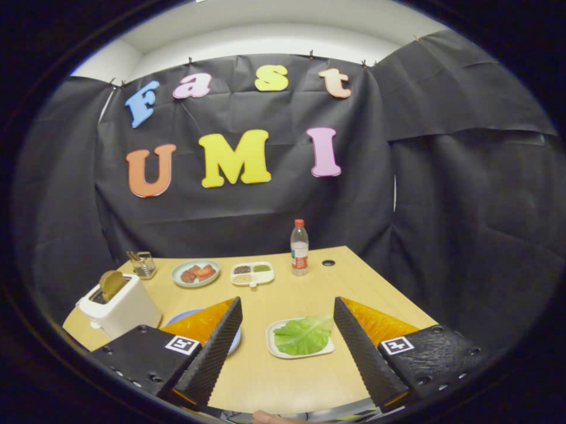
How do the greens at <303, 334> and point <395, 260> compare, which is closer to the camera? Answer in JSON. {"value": "greens at <303, 334>"}
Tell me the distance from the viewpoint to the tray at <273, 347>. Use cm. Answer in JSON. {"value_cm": 31.3}
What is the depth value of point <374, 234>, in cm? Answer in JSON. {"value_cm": 102.3}
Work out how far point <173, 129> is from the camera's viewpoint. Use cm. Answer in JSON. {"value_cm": 84.0}
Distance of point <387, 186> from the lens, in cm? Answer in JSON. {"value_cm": 94.7}
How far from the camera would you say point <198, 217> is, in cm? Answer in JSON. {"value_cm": 93.6}
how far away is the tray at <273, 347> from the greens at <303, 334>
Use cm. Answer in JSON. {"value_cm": 7.8}
